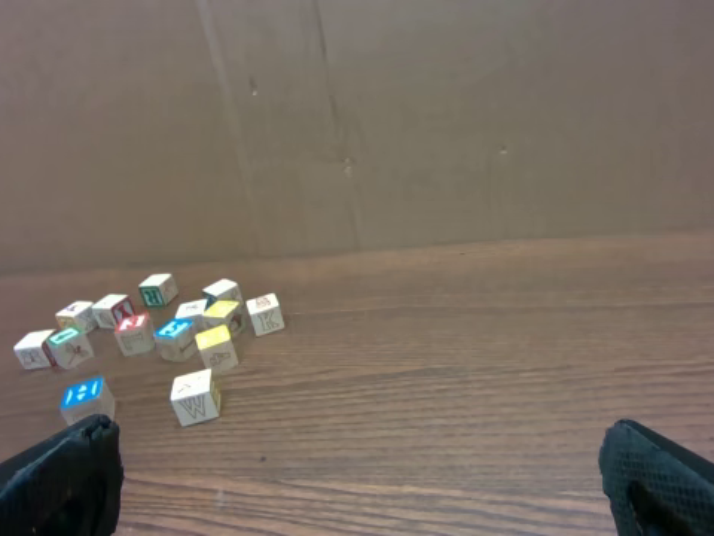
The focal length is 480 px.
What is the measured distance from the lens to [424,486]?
0.303 m

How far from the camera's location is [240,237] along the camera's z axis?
0.700 meters

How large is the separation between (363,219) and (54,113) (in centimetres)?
46.2

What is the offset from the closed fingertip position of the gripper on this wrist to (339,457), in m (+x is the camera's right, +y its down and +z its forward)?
(-0.014, 0.097, 0.241)

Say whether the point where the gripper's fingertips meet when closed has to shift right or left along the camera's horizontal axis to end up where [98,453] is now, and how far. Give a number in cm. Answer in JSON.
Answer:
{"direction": "left", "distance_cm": 5.0}

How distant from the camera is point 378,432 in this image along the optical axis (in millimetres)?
351

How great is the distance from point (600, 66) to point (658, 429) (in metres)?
0.383

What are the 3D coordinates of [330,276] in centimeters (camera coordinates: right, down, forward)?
(-3.2, 1.0, 60.7)

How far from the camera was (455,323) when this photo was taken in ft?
1.511

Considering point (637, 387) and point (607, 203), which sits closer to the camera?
point (637, 387)

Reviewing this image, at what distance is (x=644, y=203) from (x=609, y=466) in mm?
556

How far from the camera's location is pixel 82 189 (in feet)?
2.393

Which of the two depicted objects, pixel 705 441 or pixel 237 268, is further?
pixel 237 268

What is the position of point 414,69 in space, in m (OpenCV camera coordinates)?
(0.066, -0.227, 0.548)

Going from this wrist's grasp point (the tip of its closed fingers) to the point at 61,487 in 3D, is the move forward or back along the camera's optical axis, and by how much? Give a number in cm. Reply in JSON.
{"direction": "back", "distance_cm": 1.7}

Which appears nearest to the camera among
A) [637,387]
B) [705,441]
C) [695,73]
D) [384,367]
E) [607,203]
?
[705,441]

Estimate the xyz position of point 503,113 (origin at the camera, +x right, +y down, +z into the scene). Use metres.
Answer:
(0.168, -0.177, 0.547)

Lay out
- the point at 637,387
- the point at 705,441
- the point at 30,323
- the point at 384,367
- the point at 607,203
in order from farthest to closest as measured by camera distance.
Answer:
the point at 30,323, the point at 607,203, the point at 384,367, the point at 637,387, the point at 705,441

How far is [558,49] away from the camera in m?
0.507

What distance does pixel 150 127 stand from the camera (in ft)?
2.155

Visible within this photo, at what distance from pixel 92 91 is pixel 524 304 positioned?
61.6cm

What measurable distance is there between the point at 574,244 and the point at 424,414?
1.076 ft

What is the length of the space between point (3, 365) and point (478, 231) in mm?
570

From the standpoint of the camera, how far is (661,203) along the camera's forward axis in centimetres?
54.9

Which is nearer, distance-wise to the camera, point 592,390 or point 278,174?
point 592,390

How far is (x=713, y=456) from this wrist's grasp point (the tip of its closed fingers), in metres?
0.293

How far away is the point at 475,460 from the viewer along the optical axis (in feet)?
1.025
